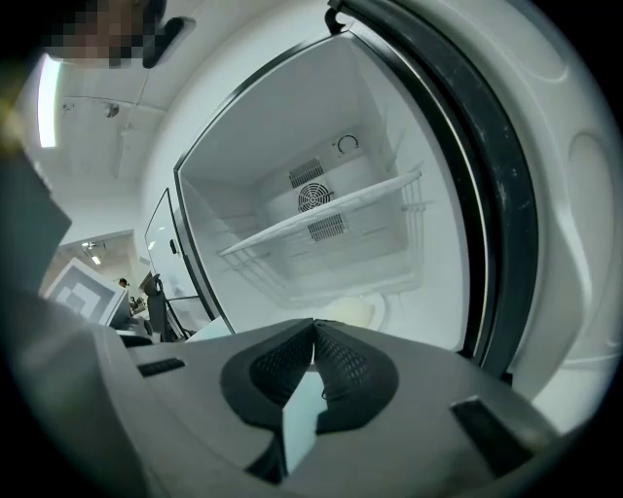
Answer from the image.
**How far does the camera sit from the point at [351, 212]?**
About 0.317 m from the camera.

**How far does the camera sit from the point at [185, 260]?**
About 0.875 m from the camera.

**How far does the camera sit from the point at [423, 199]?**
About 0.141 m from the camera.

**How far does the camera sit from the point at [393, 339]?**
About 0.067 m from the camera.

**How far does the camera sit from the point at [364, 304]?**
About 0.236 m from the camera.

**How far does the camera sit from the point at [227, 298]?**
About 0.257 m from the camera.

